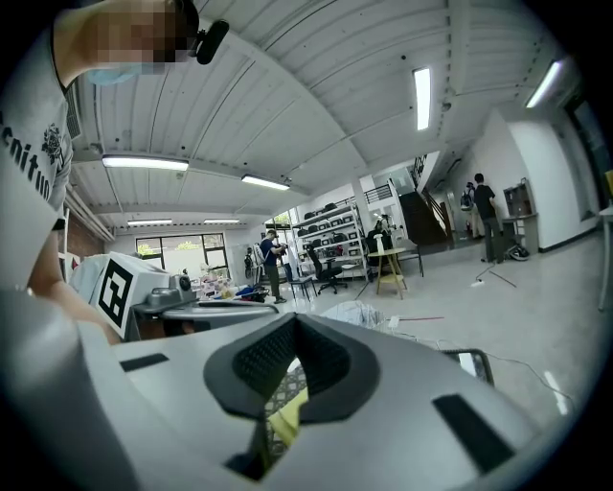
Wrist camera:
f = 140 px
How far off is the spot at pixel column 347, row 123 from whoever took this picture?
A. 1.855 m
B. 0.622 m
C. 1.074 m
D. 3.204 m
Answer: A. 1.855 m
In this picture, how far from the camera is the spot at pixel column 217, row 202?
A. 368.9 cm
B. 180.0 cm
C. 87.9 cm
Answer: A. 368.9 cm
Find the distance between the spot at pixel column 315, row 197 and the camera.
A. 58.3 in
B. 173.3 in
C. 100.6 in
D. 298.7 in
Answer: B. 173.3 in
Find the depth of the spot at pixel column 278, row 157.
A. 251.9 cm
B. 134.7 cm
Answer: A. 251.9 cm
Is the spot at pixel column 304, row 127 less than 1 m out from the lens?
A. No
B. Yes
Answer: A. No
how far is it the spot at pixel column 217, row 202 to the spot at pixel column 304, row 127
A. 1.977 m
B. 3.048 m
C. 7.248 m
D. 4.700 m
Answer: B. 3.048 m
